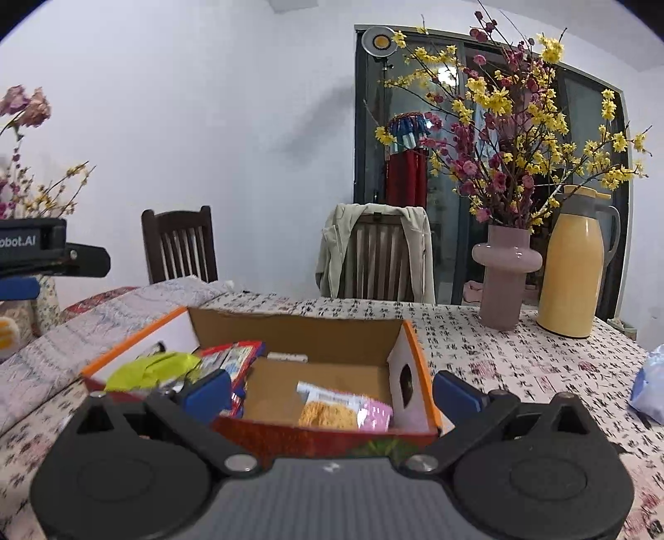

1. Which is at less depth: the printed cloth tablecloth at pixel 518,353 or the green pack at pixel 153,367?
the green pack
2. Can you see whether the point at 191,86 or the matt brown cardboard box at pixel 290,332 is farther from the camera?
the point at 191,86
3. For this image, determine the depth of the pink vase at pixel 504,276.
53 cm
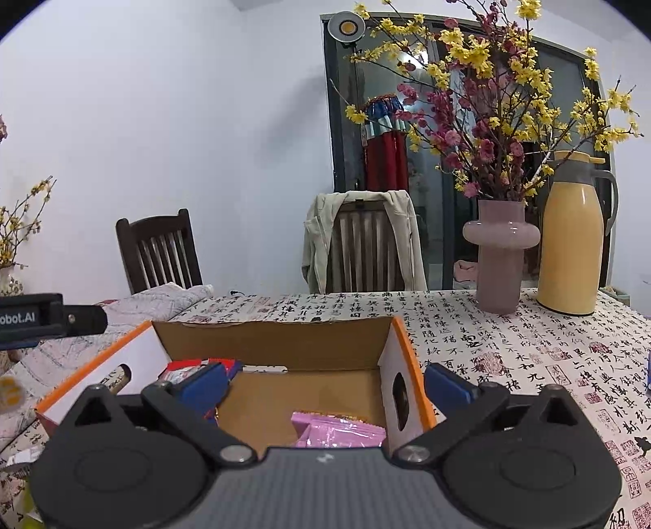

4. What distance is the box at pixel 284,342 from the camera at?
35 cm
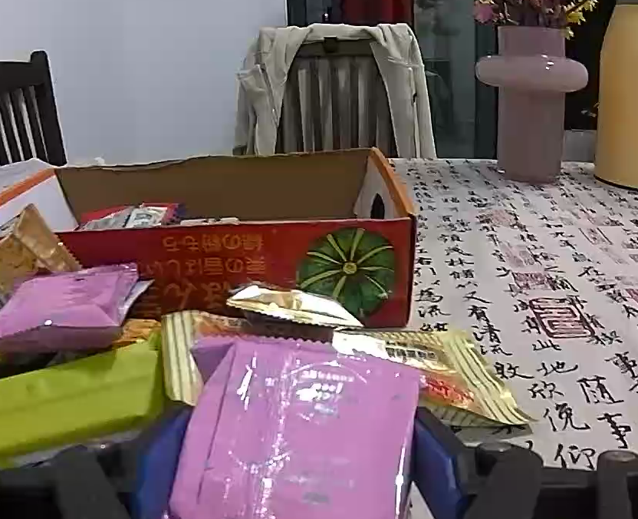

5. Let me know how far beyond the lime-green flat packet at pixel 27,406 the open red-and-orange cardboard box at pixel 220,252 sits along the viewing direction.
10 cm
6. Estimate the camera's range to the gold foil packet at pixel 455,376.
28 cm
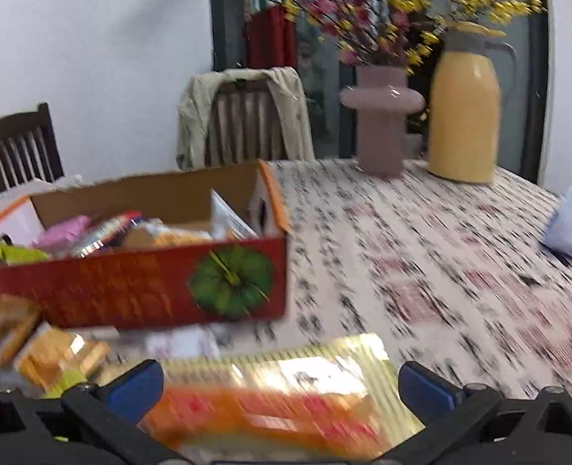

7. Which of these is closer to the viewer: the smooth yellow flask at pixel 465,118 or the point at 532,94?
the smooth yellow flask at pixel 465,118
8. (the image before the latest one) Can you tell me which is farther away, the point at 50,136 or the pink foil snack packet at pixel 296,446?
the point at 50,136
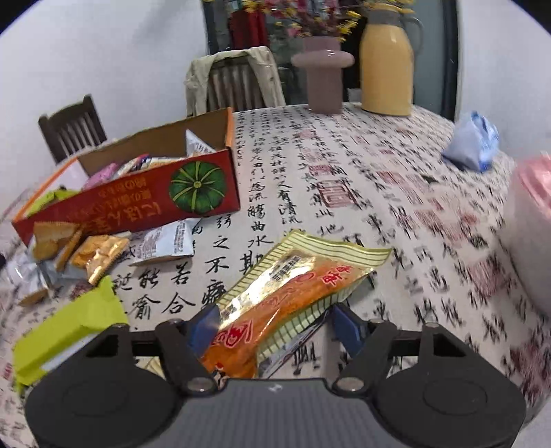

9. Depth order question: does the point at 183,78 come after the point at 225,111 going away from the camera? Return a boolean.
true
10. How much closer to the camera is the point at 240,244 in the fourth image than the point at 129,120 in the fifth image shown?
112 cm
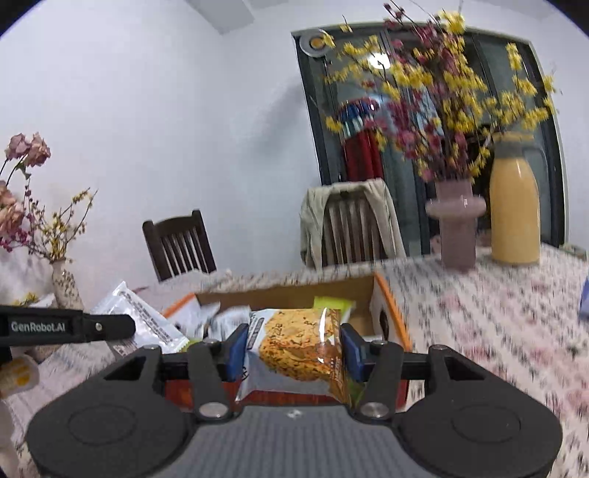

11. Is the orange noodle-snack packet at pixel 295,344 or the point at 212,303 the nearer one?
the orange noodle-snack packet at pixel 295,344
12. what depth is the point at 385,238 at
137 cm
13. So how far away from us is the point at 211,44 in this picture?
153 cm
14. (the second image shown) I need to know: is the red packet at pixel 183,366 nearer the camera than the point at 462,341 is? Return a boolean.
true
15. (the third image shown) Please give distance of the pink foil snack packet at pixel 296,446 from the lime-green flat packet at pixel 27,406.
17 cm
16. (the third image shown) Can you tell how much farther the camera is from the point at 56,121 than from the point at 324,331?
104 cm
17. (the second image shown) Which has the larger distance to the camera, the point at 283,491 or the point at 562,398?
the point at 562,398
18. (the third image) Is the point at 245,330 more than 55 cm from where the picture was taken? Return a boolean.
false
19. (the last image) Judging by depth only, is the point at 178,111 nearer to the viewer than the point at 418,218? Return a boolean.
true
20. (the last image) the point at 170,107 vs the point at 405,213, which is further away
the point at 405,213
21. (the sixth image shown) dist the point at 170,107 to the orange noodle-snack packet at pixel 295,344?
147 cm
